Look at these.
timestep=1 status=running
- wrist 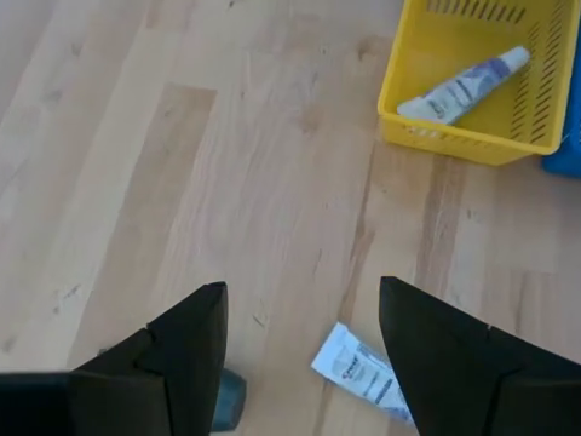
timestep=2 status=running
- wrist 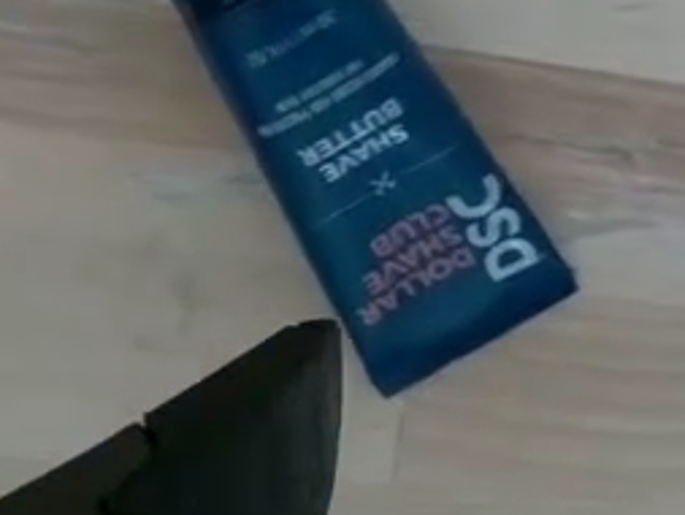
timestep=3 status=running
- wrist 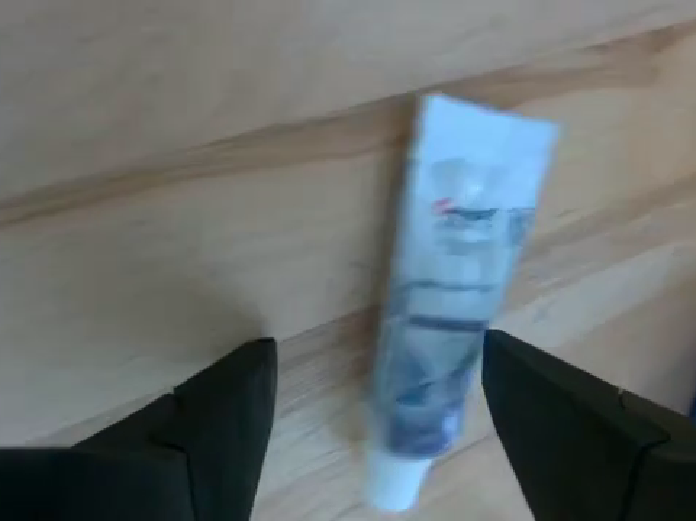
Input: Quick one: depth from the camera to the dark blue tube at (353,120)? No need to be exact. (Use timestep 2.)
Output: 6in
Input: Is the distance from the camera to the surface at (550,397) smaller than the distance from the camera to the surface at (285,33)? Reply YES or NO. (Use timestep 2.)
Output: NO
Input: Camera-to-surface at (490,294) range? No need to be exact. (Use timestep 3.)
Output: 4in
